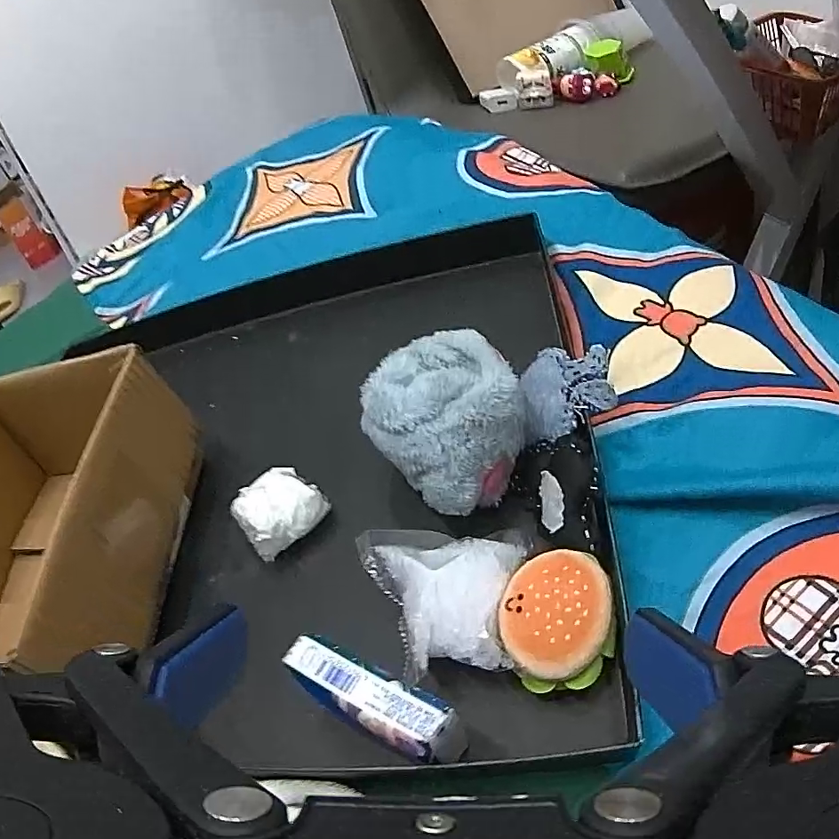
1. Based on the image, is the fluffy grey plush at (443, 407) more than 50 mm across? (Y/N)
Y
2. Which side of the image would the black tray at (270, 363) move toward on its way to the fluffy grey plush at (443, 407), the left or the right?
right
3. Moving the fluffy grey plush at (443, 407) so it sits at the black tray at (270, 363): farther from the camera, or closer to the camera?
farther
